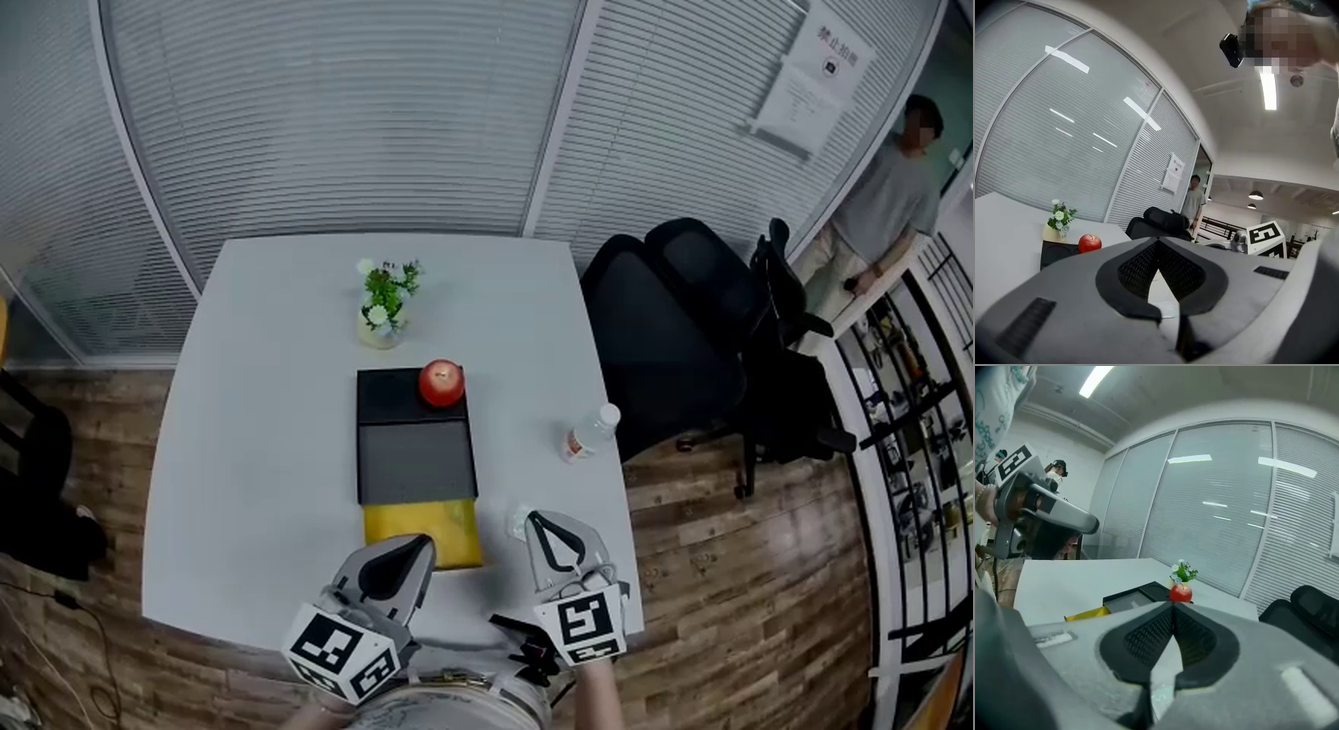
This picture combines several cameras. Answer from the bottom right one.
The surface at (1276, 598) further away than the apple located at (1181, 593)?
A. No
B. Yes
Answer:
B.
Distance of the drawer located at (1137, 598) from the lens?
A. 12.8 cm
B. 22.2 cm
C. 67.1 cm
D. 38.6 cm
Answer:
D.
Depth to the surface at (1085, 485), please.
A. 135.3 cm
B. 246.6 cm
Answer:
B.
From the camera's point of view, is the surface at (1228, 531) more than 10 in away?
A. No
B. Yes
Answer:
B.
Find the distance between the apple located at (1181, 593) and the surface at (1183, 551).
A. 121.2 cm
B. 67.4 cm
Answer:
B.
